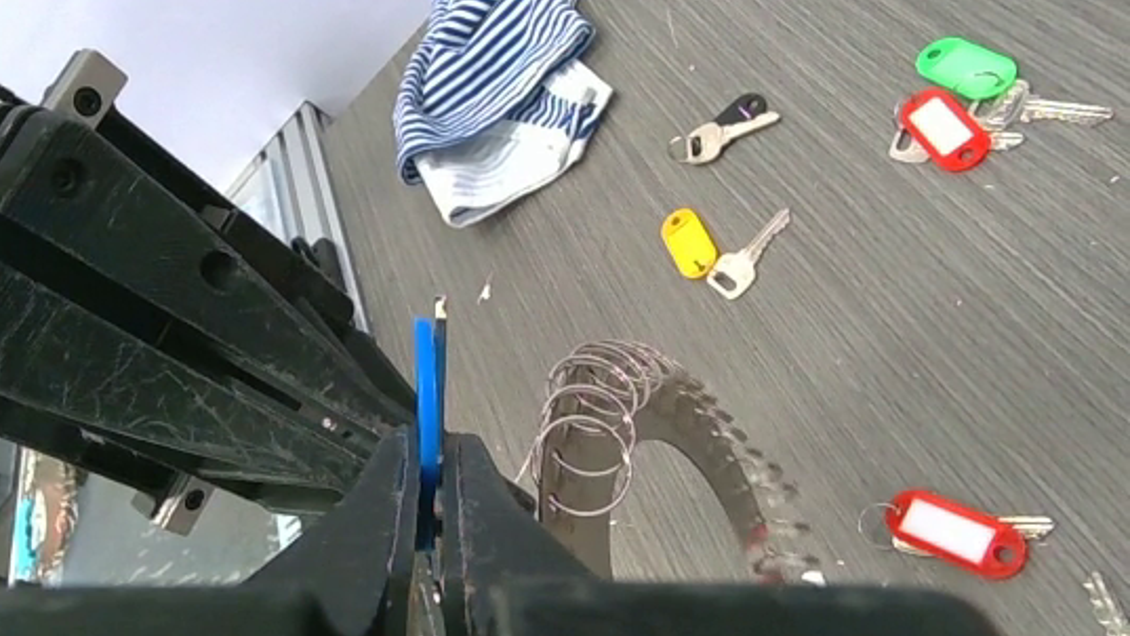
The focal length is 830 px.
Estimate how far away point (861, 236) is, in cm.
38.6
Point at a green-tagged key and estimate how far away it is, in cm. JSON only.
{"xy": [977, 74], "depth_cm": 37.1}
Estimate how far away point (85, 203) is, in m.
0.154
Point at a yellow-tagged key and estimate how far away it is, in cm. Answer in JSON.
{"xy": [693, 249], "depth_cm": 44.4}
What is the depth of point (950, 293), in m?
0.349
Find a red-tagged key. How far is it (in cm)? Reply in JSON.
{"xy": [931, 523], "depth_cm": 31.8}
